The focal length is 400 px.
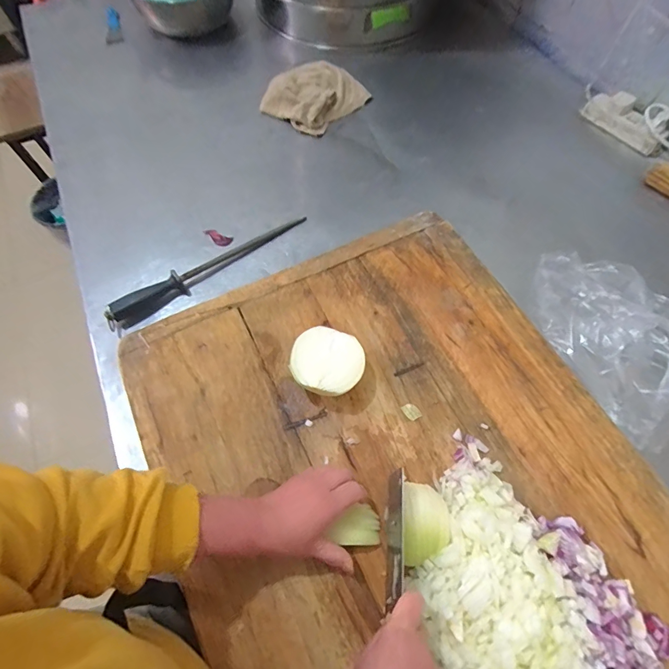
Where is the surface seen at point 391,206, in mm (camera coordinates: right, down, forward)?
(119, -268, 826)

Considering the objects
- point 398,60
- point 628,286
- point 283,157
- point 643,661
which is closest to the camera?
point 643,661

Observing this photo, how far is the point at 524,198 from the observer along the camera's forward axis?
0.814 metres

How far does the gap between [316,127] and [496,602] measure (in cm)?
90.1

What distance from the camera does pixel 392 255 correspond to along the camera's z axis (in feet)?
2.116

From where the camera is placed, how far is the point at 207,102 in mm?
925

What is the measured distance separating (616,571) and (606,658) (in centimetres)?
9.8

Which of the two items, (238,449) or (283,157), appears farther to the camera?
(283,157)

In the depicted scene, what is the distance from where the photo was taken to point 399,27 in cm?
97.8

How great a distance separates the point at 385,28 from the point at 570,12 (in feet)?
1.391

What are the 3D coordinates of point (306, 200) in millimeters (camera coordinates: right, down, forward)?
(-60, -285, 838)

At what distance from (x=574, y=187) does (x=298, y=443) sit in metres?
0.767

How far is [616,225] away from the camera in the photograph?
30.96 inches

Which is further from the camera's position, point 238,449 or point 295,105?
point 295,105

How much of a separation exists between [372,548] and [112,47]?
1.386m

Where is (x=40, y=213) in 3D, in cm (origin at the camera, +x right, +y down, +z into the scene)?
(-110.6, -45.6, 148.8)

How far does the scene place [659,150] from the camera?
843 millimetres

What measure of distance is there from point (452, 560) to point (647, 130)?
0.912 meters

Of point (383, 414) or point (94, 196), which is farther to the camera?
point (94, 196)

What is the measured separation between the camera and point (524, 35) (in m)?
1.049

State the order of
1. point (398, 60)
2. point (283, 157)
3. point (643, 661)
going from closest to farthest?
point (643, 661)
point (283, 157)
point (398, 60)

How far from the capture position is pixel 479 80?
3.149 ft

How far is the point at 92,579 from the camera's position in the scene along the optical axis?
31.4cm
